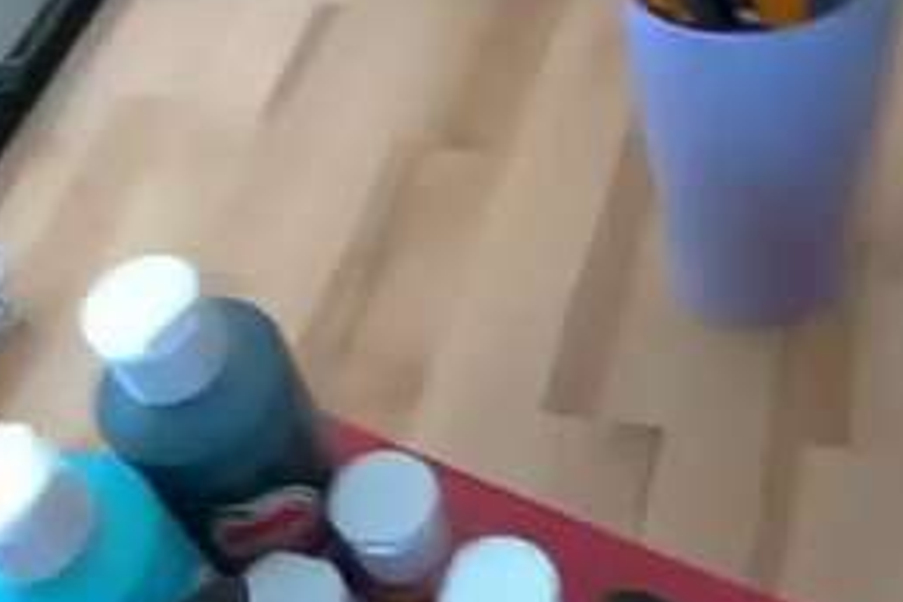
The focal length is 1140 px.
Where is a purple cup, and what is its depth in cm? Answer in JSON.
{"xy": [757, 103], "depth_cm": 30.8}
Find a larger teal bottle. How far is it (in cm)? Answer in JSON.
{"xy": [82, 561], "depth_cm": 24.3}
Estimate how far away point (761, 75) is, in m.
0.299
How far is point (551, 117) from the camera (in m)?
0.483
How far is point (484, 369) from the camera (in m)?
0.419
